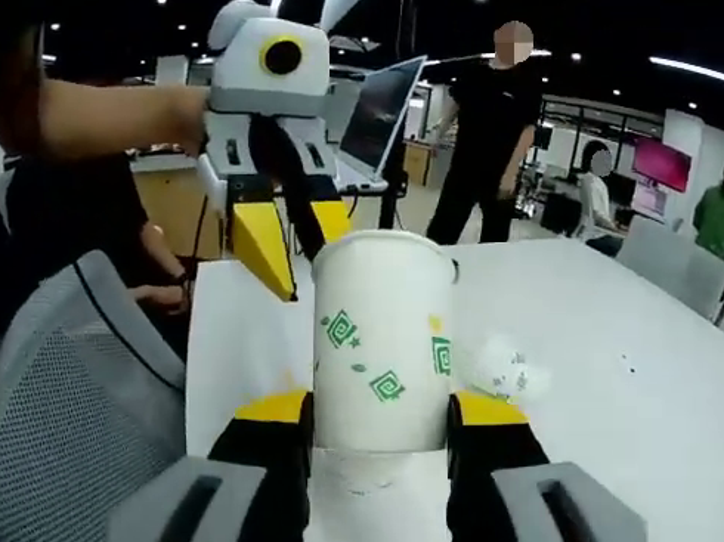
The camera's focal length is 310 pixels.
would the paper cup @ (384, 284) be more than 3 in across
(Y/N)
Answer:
N
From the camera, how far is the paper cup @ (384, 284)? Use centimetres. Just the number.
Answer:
10.9
